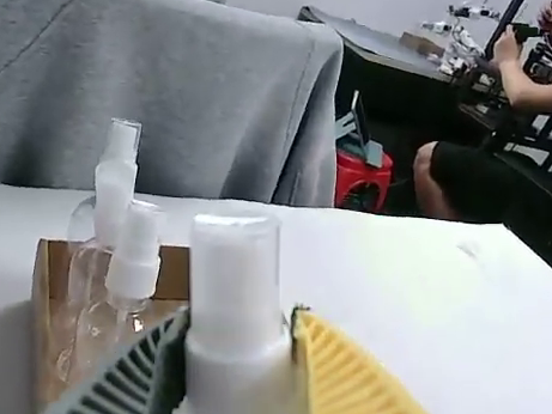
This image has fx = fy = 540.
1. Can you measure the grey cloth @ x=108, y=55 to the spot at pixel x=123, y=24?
2.9 cm
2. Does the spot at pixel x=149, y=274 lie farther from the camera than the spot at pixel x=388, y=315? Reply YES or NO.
NO
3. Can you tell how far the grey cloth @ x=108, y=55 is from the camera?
45.8 cm
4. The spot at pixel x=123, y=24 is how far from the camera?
45.0 cm
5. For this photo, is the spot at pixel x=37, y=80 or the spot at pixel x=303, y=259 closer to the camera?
The spot at pixel x=37, y=80
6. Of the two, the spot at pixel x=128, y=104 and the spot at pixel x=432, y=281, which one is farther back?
The spot at pixel x=432, y=281
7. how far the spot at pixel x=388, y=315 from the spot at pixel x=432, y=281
10.0 cm
